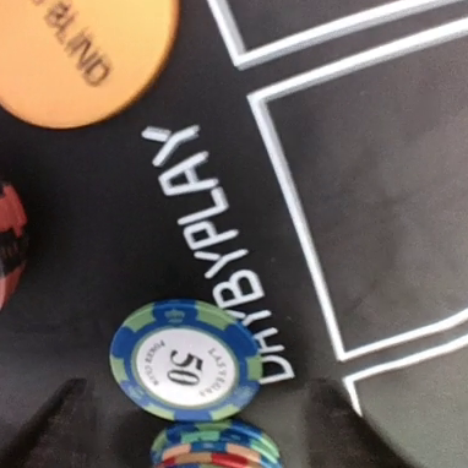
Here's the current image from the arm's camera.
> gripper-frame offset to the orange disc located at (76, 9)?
1.1 inches to the left, then 3.4 inches up, then 1.1 inches forward
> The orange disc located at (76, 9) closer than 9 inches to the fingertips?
Yes
